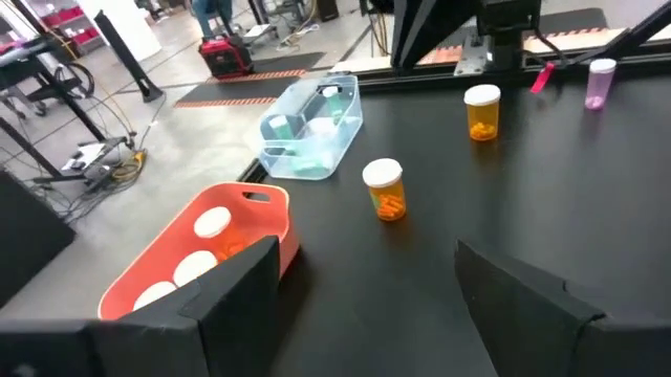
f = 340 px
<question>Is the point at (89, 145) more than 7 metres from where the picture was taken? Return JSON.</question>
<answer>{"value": false}</answer>
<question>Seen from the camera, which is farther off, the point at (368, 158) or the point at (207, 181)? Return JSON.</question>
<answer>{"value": "point at (207, 181)"}</answer>
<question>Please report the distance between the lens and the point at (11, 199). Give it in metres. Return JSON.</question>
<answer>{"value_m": 1.89}</answer>
